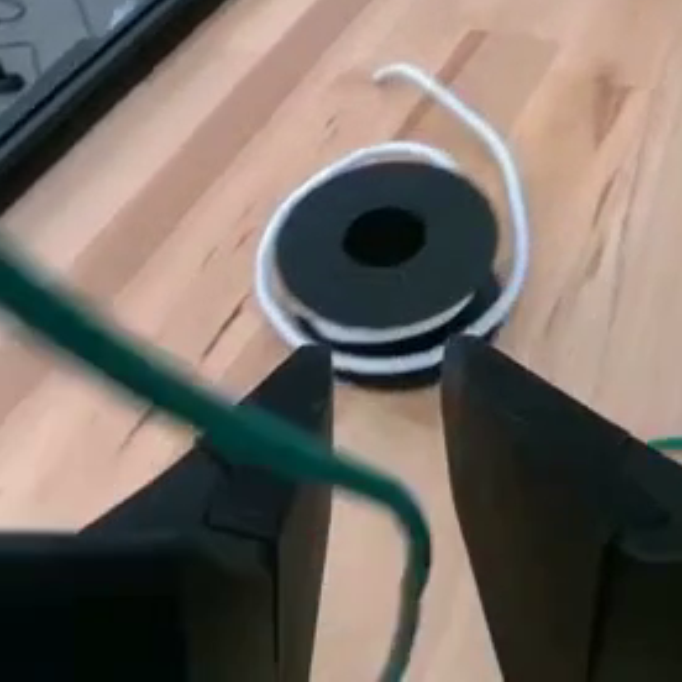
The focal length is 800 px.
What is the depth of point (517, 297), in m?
0.259
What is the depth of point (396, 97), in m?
0.345
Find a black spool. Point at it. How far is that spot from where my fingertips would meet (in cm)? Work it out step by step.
Where the fingertips would meet: pixel (392, 385), depth ≈ 11.0 cm
Black spool: pixel (391, 233), depth ≈ 25.1 cm
Ahead = object depth - fingertip depth = 25.1 - 11.0 = 14.1 cm
Right of the fingertips ≈ 1.3 cm
Down from the fingertips ≈ -2.3 cm
Distance = √(ahead² + right² + down²) = √(14.1² + 1.3² + (-2.3)²) = 14.3 cm
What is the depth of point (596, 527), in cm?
6.2
